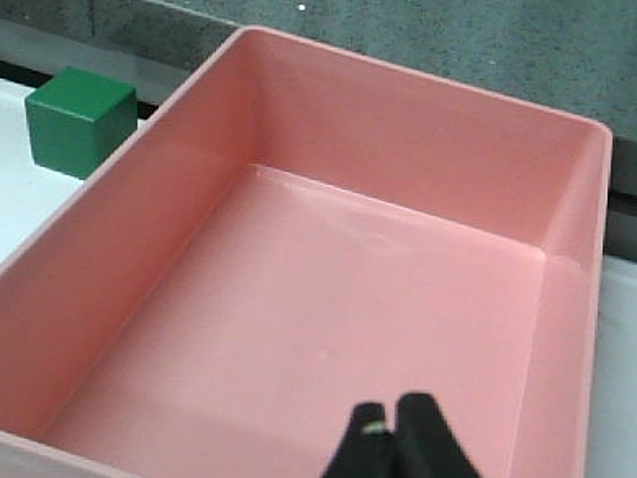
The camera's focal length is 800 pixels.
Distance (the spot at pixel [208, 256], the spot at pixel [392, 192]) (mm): 135
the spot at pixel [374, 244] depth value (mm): 517
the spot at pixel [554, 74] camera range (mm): 541
